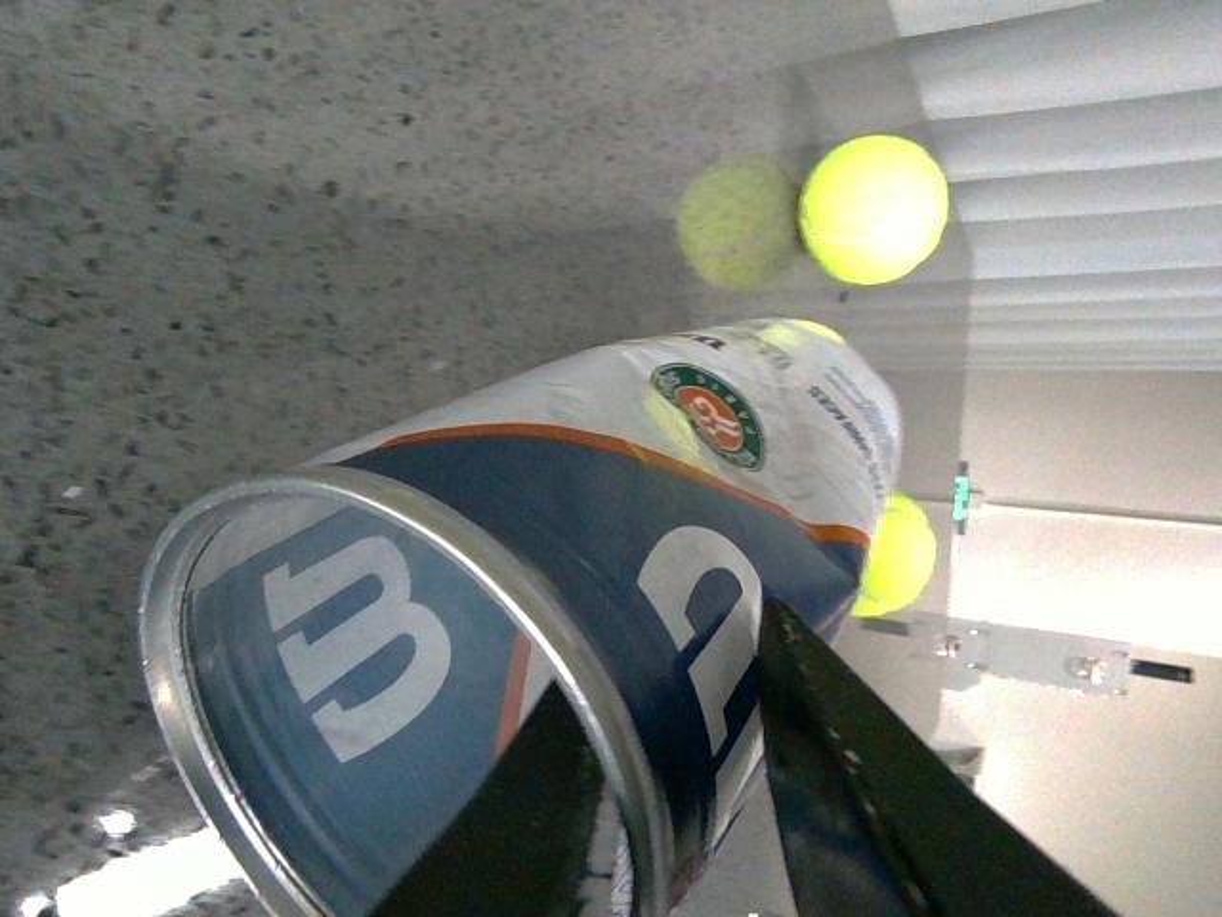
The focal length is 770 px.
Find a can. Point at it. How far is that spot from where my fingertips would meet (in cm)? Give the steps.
Where the fingertips would meet: at (677, 630), depth ~ 10.2 cm
Can: at (583, 526), depth ~ 8.9 cm
Ahead = object depth - fingertip depth = 8.9 - 10.2 = -1.3 cm
Right of the fingertips ~ -1.2 cm
Down from the fingertips ~ -1.5 cm
Straight-line distance = sqrt(ahead**2 + right**2 + down**2) = sqrt((-1.3)**2 + (-1.2)**2 + (-1.5)**2) = 2.3 cm
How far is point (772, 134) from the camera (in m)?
0.335
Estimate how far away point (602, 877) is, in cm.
7.9
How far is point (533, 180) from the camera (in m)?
0.187
